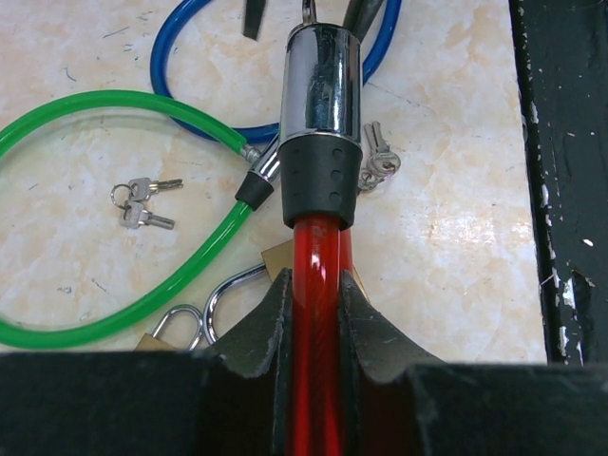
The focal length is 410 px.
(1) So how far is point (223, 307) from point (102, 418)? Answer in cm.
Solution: Approximately 24.0 cm
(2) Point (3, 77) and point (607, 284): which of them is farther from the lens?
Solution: Point (3, 77)
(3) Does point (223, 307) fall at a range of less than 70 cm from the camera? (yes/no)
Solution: Yes
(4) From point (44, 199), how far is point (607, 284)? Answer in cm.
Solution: Approximately 39.0 cm
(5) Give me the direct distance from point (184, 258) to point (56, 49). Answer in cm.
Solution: Approximately 23.9 cm
